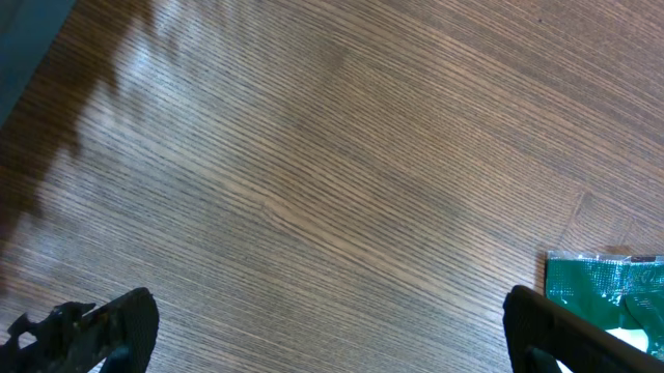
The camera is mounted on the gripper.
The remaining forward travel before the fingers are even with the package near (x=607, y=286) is 8 centimeters.
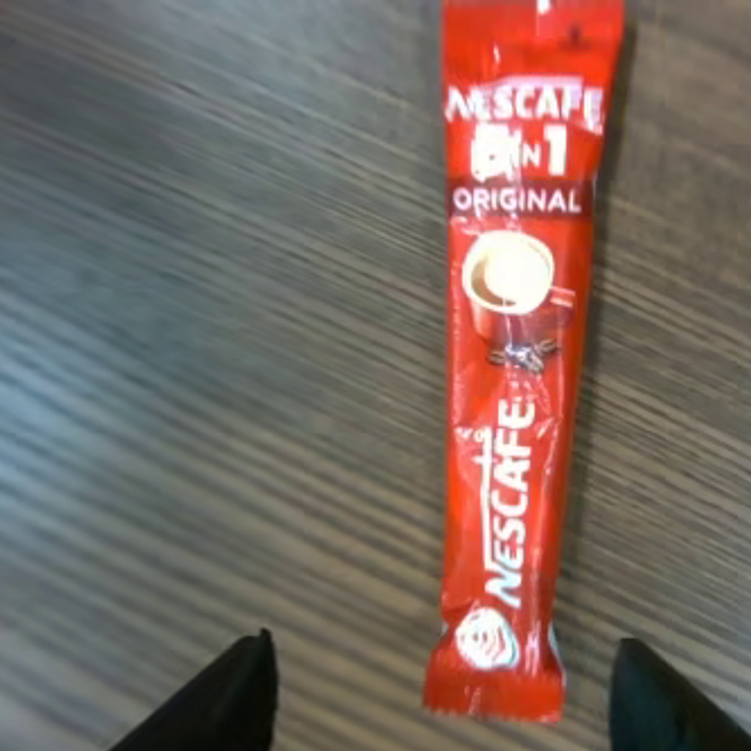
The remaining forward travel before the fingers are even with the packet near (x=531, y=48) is 8 centimeters.
